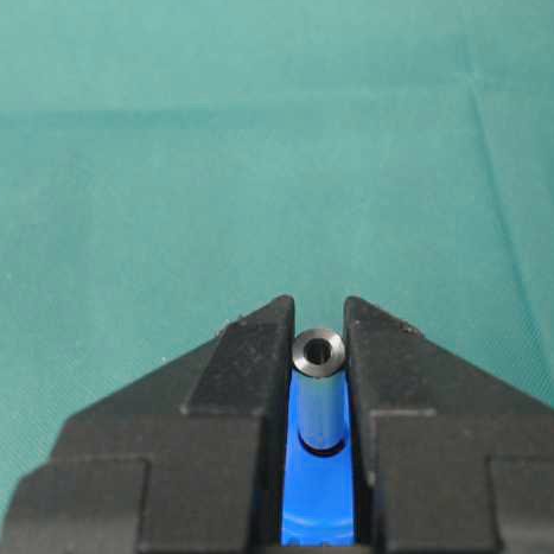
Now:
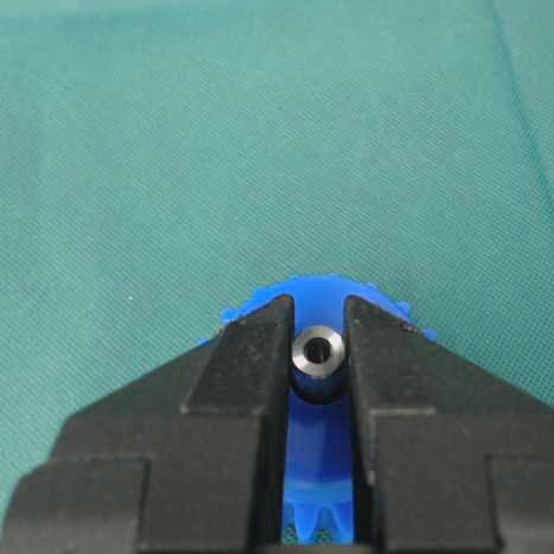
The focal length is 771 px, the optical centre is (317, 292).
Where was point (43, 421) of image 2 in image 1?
hidden
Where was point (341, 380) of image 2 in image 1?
moved
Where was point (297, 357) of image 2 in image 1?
moved
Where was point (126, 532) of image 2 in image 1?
on the gripper
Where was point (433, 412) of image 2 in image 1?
on the gripper
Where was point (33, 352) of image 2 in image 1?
[81, 403]
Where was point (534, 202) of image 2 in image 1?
[506, 285]
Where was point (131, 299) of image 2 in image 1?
[164, 360]
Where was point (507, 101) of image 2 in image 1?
[485, 197]
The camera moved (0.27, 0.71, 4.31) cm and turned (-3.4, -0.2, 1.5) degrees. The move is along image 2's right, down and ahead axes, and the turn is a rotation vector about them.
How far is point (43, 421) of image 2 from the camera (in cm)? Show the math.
Match in image 1: hidden, so can't triangulate
Estimated depth ≈ 20.9 cm
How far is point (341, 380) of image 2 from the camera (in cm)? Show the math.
Match in image 1: it moved, so can't triangulate
Estimated depth ≈ 15.1 cm
